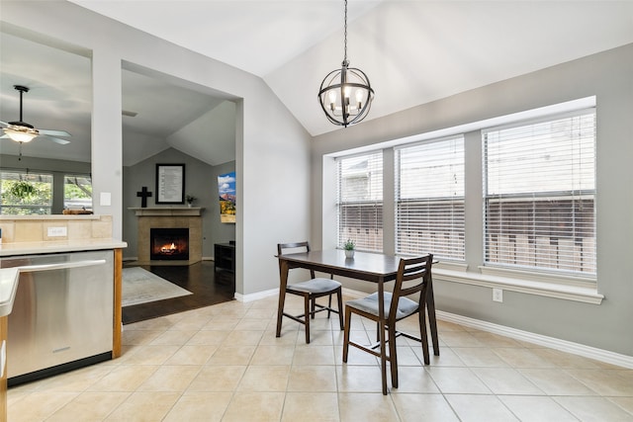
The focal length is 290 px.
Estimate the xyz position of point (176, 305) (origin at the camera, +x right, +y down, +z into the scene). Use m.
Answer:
(-1.77, 1.20, 3.64)

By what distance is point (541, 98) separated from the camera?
8.27ft

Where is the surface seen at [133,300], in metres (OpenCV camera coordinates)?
(-2.43, 1.19, 3.83)

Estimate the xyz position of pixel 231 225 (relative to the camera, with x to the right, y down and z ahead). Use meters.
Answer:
(-2.09, 0.37, 7.14)

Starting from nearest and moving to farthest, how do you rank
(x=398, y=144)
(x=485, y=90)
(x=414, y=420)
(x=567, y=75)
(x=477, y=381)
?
1. (x=414, y=420)
2. (x=477, y=381)
3. (x=567, y=75)
4. (x=485, y=90)
5. (x=398, y=144)

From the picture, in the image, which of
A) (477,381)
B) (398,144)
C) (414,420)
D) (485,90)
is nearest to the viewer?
(414,420)

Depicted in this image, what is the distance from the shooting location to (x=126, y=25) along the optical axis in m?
2.86

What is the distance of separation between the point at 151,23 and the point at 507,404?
4.29 metres

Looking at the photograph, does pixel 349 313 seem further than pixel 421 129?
No

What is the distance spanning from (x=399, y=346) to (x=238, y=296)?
220cm

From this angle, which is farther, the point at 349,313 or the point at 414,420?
the point at 349,313

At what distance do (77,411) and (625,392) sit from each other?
11.1ft

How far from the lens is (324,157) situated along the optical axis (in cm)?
454

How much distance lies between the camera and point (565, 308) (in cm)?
243

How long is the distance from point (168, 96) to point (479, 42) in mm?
4332

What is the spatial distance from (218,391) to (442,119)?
10.6 ft

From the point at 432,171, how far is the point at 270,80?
2494mm

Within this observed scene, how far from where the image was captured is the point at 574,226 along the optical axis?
8.34ft

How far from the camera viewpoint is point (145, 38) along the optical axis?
2996 millimetres

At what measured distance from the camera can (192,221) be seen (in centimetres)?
751

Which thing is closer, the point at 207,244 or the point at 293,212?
the point at 293,212

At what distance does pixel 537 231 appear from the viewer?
2.75 metres

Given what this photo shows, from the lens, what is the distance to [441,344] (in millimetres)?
2570
